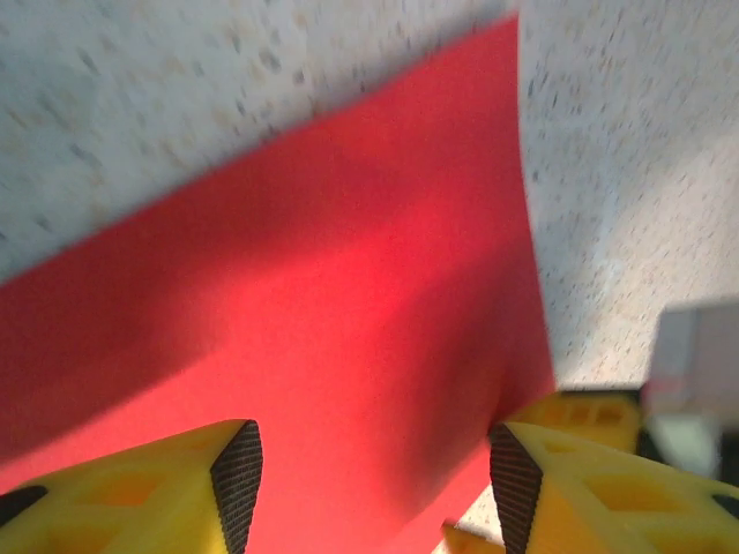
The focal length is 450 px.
Prompt: Could you estimate how far the point at (104, 317) is from the camera, in cm?
Response: 9.2 centimeters, roughly.

Prompt: Quick one: depth of the point at (433, 501), in cm?
Response: I'd say 18.8 centimeters.

Prompt: Could you estimate how much farther the point at (624, 54) is from the camera than the point at (137, 66), in cm?
Response: 10.2 centimeters behind.

Prompt: Give the depth of the point at (268, 67) relative to the camera. Report lengths in cm.
Response: 9.9 centimeters or so.

Prompt: What depth does the camera see the point at (351, 256) at, in cm?
Response: About 12.6 centimeters from the camera.

Prompt: How much distance separates the camera from the point at (97, 449), in cm?
Response: 9.8 centimeters or so.

Prompt: In three-dimensional space, how far apart are the point at (433, 501) and the point at (268, 67), in cm?
Response: Straight line: 17.4 centimeters.

